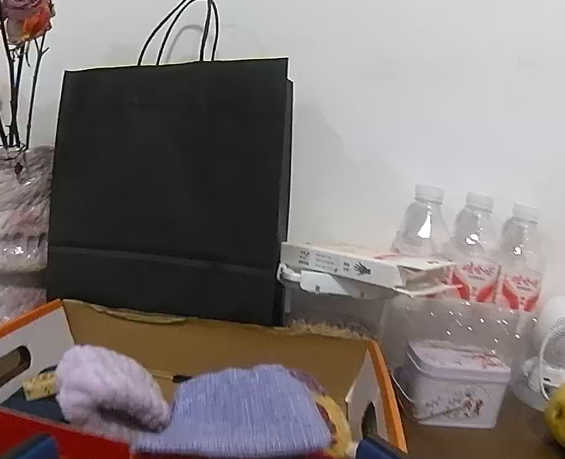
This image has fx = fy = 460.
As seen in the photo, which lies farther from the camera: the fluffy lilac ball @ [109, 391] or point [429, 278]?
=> Point [429, 278]
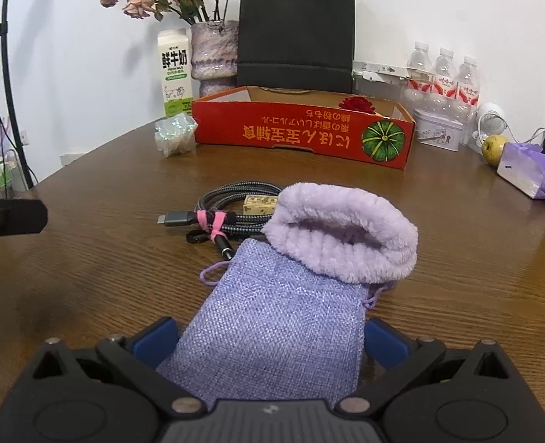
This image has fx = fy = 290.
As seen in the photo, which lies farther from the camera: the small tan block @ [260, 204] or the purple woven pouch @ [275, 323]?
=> The small tan block
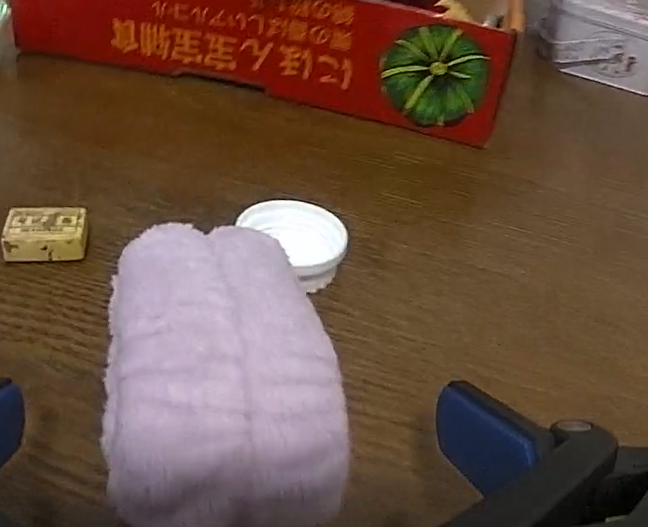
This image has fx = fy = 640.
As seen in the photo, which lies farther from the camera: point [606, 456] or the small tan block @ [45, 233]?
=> The small tan block @ [45, 233]
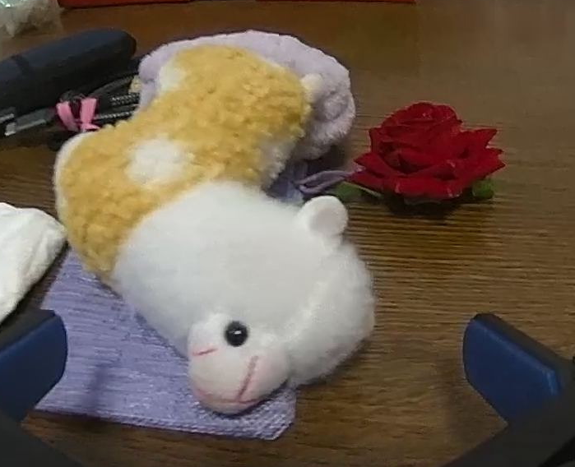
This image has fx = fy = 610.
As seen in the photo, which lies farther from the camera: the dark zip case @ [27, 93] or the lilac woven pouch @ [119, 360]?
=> The dark zip case
